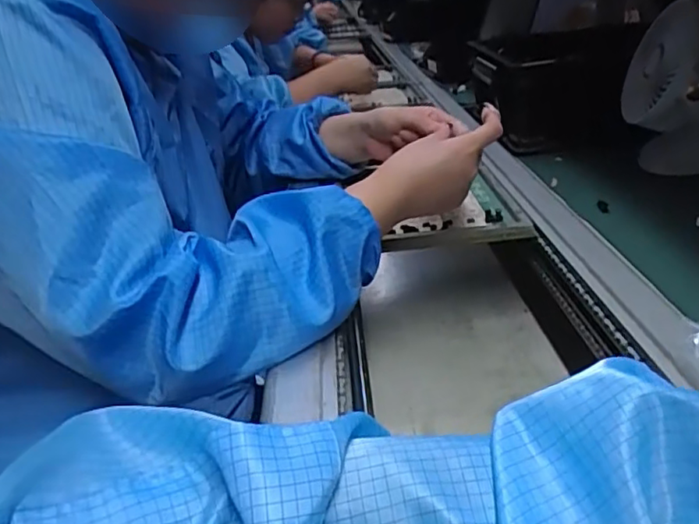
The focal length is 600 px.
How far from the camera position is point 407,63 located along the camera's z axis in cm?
164.5

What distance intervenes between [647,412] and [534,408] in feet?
0.143

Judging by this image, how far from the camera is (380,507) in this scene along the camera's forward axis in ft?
0.743

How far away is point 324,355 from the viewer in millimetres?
434

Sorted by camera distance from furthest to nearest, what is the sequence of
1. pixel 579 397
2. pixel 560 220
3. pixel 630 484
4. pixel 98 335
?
1. pixel 560 220
2. pixel 98 335
3. pixel 579 397
4. pixel 630 484

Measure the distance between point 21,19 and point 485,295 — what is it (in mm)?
521

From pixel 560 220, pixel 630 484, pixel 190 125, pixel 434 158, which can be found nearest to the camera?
pixel 630 484

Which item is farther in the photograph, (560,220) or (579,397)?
(560,220)

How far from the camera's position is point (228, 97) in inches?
30.06

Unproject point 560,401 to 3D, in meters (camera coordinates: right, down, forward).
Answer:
(0.086, 0.057, 0.241)

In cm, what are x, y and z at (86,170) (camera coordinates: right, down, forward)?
(-16.9, -6.0, 39.9)

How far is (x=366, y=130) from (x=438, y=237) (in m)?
0.176

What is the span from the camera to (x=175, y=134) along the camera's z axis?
634 mm

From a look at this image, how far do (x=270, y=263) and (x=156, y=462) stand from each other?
0.629 feet

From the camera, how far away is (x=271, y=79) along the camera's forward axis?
3.327ft

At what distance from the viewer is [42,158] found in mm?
391

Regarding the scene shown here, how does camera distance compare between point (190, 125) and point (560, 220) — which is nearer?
point (560, 220)

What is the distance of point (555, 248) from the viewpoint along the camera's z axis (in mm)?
551

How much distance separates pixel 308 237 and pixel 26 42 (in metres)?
0.230

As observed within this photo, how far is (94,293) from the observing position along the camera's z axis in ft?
1.269

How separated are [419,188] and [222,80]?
37.4cm

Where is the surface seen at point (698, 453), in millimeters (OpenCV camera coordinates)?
(129, 71, 215)

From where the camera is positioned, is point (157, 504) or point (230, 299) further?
point (230, 299)
